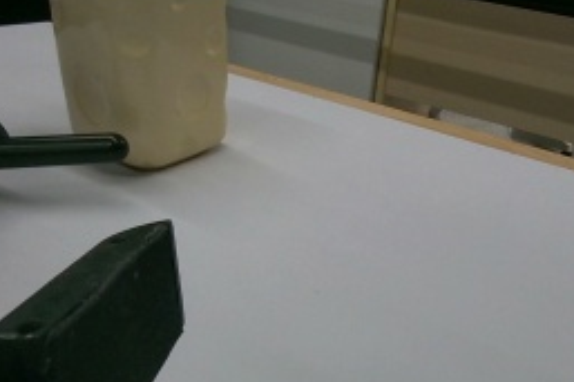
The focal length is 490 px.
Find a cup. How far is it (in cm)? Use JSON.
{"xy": [139, 18], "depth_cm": 25.8}
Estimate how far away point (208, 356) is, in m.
0.187
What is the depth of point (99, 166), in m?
0.309
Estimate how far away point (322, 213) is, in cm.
29.2
